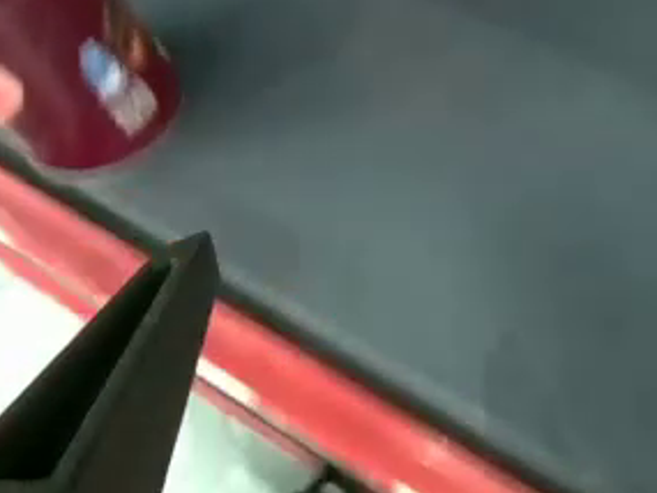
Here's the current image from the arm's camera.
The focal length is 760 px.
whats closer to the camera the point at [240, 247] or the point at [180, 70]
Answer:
the point at [240, 247]
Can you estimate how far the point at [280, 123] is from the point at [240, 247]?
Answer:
52 mm
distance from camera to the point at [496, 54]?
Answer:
282 mm
